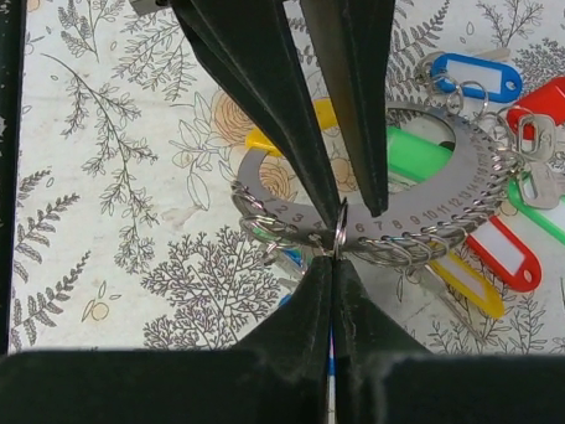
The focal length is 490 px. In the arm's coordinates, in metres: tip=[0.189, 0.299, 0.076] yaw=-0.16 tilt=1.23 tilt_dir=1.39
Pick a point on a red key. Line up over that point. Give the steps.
Red key: at (560, 99)
Where the gripper would land: (327, 308)
Gap right in the image ≈ 0.117 m
Gap up in the image ≈ 0.102 m
Image right, in the arm's axes = (cos(yaw), sin(yaw)) = (cos(-0.16), sin(-0.16)) = (0.987, -0.159)
Image up, in the arm's axes = (-sin(yaw), cos(yaw)) = (0.159, 0.987)
Move = gap right × image right + gap up × image up = 0.117 × (0.987, -0.159) + 0.102 × (0.159, 0.987) = (0.132, 0.082) m
New position = tip + move = (0.189, 0.299) + (0.132, 0.082) = (0.321, 0.381) m
Length of the move = √(0.132² + 0.082²) = 0.155 m
Lined up already (within 0.02 m)? 0.155 ≥ 0.02, so no
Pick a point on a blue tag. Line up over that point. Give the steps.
Blue tag: at (499, 78)
Where the gripper would land: (327, 308)
Gap right in the image ≈ 0.088 m
Gap up in the image ≈ 0.114 m
Image right, in the arm's axes = (cos(yaw), sin(yaw)) = (cos(-0.16), sin(-0.16)) = (0.987, -0.159)
Image up, in the arm's axes = (-sin(yaw), cos(yaw)) = (0.159, 0.987)
Move = gap right × image right + gap up × image up = 0.088 × (0.987, -0.159) + 0.114 × (0.159, 0.987) = (0.105, 0.099) m
New position = tip + move = (0.189, 0.299) + (0.105, 0.099) = (0.294, 0.398) m
Length of the move = √(0.105² + 0.099²) = 0.144 m
Lined up already (within 0.02 m)? 0.144 ≥ 0.02, so no
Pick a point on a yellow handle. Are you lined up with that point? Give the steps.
Yellow handle: at (456, 273)
Where the gripper would land: (327, 308)
Gap right in the image ≈ 0.056 m
Gap up in the image ≈ 0.013 m
Image right, in the arm's axes = (cos(yaw), sin(yaw)) = (cos(-0.16), sin(-0.16)) = (0.987, -0.159)
Image up, in the arm's axes = (-sin(yaw), cos(yaw)) = (0.159, 0.987)
Move = gap right × image right + gap up × image up = 0.056 × (0.987, -0.159) + 0.013 × (0.159, 0.987) = (0.057, 0.004) m
New position = tip + move = (0.189, 0.299) + (0.057, 0.004) = (0.246, 0.303) m
Length of the move = √(0.057² + 0.004²) = 0.057 m
Lined up (within 0.02 m)? 0.057 ≥ 0.02, so no
